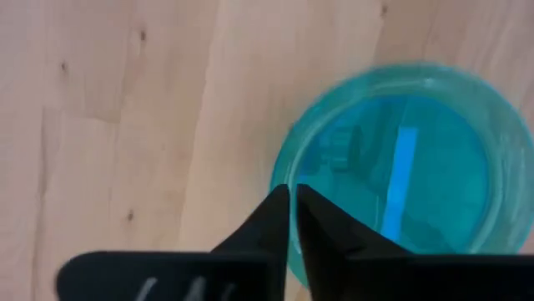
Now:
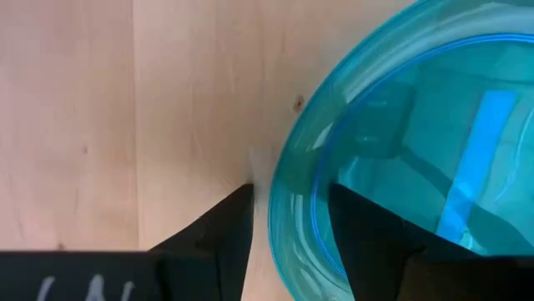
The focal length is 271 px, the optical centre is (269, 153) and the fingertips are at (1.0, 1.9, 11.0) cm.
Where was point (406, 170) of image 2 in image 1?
[355, 181]
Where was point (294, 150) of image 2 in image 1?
[282, 162]
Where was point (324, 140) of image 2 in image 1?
[301, 156]
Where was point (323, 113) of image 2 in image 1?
[298, 138]
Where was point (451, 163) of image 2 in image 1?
[382, 176]
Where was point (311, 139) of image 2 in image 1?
[292, 155]
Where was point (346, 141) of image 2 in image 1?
[314, 158]
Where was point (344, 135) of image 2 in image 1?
[313, 153]
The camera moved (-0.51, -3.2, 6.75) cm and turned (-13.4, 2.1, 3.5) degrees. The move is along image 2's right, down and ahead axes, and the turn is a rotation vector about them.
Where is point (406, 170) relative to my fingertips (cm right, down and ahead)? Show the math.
Match in image 1: (355, 181)
Lens distortion: small
Corrected for the turn = (355, 181) rotated by (13.4, -2.1, -3.5) degrees = (344, 112)
Parallax in x = 344 - 406 = -62 px
Pixels from centre = 344 - 269 = 75 px
Depth = (focal length × move right - pixels from centre × move ahead) / parallax = (271 × (-0.51) - 75 × 6.75) / (-62) = (-138.21 - 506.25) / (-62) = -644.46 / (-62) = 10.4 cm
Right of the camera = (x - centre x) × depth / focal length = (406 - 269) × 10.4 / 271 = 5.3 cm
Down from the camera = (y - centre y) × depth / focal length = (170 - 153) × 10.4 / 271 = 0.7 cm
From the fingertips = (right, down, depth) - fingertips = (5.3, 0.7, 10.4) - (1.0, 1.9, 11.0) = (4.3, -1.2, -0.6) cm
Would the fingertips close on that exact spot? maybe
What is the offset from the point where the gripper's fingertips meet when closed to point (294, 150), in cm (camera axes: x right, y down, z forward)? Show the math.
Match in image 1: (282, 162)
Lens distortion: small
Corrected for the turn = (282, 162) rotated by (13.4, -2.1, -3.5) degrees = (271, 97)
Parallax in y = 97 - 150 = -53 px
Pixels from centre = 97 - 153 = -56 px
Depth = (focal length × move down - pixels from centre × move ahead) / parallax = (271 × (-3.2) - (-56) × 6.75) / (-53) = (-867.2 - (-378)) / (-53) = -489.2 / (-53) = 9.2 cm
Right of the camera = (x - centre x) × depth / focal length = (294 - 269) × 9.2 / 271 = 0.8 cm
Down from the camera = (y - centre y) × depth / focal length = (150 - 153) × 9.2 / 271 = -0.1 cm
From the fingertips = (right, down, depth) - fingertips = (0.8, -0.1, 9.2) - (1.0, 1.9, 11.0) = (-0.2, -2.0, -1.8) cm
Would the fingertips close on that exact spot? no
